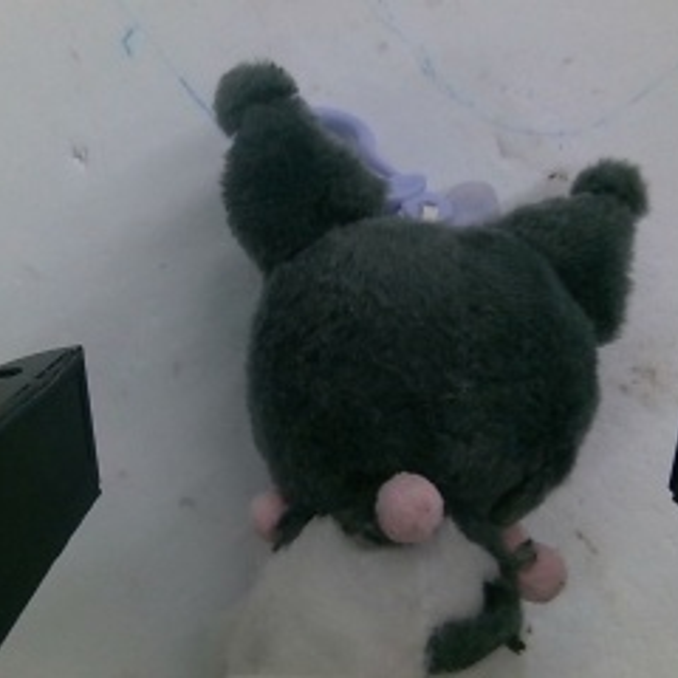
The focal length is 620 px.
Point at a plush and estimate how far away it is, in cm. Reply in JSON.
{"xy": [433, 323], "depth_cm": 9.5}
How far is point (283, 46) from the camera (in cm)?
16.2
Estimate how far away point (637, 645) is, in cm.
13.9
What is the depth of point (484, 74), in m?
0.162
